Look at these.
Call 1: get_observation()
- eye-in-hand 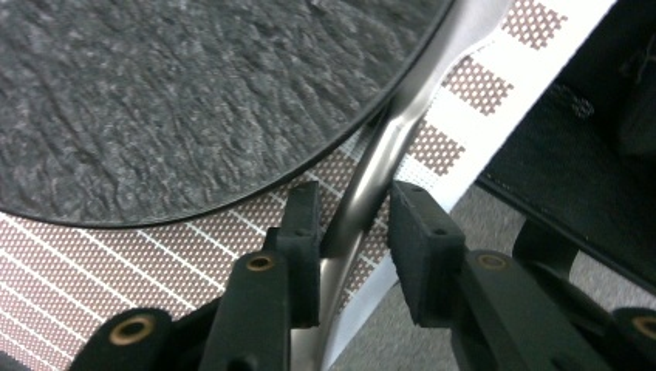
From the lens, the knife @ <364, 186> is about 10.5 centimeters away.
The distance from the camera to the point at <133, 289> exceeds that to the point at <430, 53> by 2.0 centimeters.
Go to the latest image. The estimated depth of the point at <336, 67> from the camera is 8.6 centimeters.
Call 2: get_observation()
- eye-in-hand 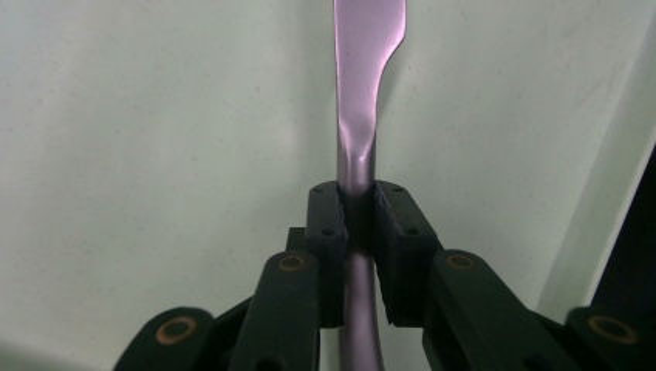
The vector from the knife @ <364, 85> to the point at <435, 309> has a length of 6.2 centimeters.
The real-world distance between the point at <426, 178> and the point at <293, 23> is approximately 7.3 centimeters.
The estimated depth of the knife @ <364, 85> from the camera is 9.6 centimeters.
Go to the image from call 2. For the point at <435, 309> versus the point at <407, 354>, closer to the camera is the point at <435, 309>.
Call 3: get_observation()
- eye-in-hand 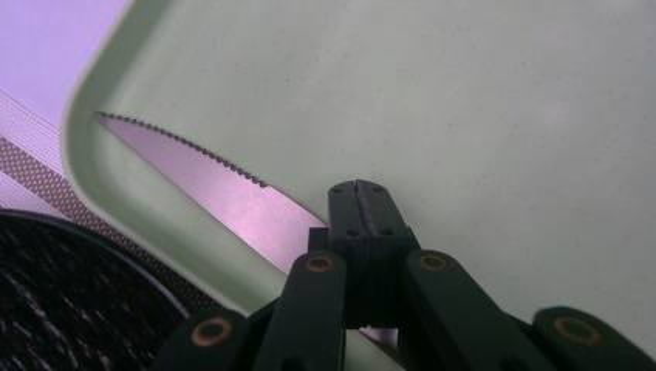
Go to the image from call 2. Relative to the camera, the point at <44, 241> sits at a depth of 11.1 centimeters.
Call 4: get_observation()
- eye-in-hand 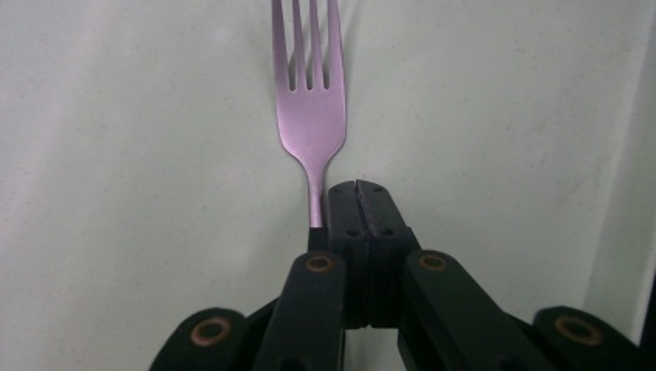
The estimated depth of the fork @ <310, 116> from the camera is 11.8 centimeters.
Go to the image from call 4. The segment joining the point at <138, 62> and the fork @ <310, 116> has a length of 6.6 centimeters.
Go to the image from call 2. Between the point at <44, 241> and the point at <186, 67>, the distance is 7.6 centimeters.
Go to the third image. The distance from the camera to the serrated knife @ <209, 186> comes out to 12.0 centimeters.
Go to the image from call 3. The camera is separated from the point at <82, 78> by 12.1 centimeters.
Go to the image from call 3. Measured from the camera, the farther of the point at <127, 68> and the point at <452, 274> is the point at <127, 68>.
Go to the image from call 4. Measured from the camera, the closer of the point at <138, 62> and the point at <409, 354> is the point at <409, 354>.
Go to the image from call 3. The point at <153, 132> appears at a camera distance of 12.5 centimeters.
